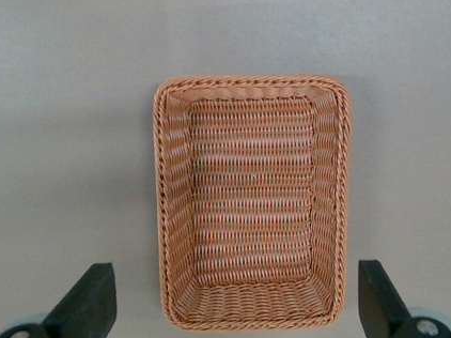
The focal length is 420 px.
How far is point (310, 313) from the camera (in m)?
0.54
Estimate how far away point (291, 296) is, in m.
0.56
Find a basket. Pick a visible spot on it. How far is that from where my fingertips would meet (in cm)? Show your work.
Where the fingertips would meet: pixel (237, 269), depth ≈ 16.4 cm
Basket: pixel (251, 149), depth ≈ 56.4 cm
Forward = object depth - fingertip depth = 56.4 - 16.4 = 40.0 cm
Right of the fingertips ≈ -0.7 cm
Down from the fingertips ≈ -1.8 cm
Total distance = sqrt(forward^2 + right^2 + down^2) = sqrt(40.0^2 + (-0.7)^2 + (-1.8)^2) = 40.0 cm
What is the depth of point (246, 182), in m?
0.57
